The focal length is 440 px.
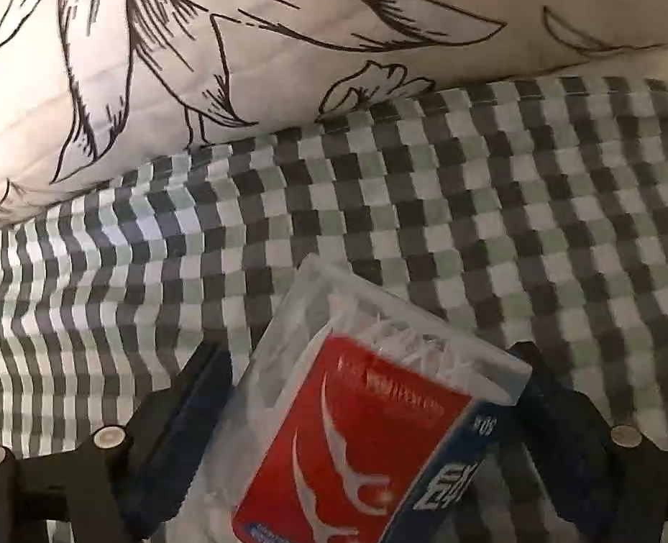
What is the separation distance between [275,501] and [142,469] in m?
0.03

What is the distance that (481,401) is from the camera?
0.272ft

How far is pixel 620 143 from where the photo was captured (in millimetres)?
137

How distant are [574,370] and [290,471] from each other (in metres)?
0.09

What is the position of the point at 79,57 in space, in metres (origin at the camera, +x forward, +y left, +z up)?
(0.124, 0.092, 0.072)

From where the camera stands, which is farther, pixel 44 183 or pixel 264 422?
pixel 44 183

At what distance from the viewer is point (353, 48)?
12.9 cm

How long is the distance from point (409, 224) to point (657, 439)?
0.11 metres

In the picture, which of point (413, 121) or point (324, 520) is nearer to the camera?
point (324, 520)

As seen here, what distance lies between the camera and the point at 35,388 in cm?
16.6

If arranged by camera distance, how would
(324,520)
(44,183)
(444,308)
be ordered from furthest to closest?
(44,183) > (444,308) > (324,520)

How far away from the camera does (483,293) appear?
137mm

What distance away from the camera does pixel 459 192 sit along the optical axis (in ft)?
0.49

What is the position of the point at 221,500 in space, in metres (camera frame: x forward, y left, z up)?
(0.088, 0.026, -0.052)

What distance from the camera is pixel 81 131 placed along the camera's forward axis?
5.56 inches

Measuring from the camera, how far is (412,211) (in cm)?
15.1

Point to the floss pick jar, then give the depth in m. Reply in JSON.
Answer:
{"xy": [354, 467], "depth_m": 0.081}

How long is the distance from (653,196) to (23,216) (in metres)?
0.27
